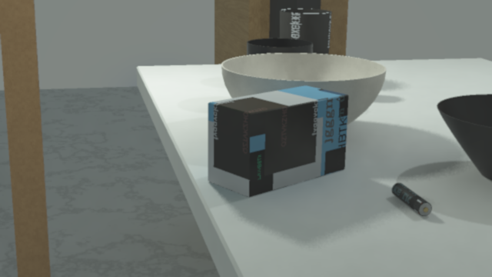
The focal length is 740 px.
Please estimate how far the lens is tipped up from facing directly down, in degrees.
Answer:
75 degrees
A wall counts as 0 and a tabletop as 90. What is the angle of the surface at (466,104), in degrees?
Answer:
32 degrees
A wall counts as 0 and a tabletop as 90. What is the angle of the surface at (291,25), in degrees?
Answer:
1 degree
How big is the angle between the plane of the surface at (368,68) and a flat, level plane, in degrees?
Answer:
83 degrees
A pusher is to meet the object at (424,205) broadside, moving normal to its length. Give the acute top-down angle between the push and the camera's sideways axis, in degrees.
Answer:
14 degrees
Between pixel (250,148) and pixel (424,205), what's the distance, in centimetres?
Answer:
12.9 centimeters
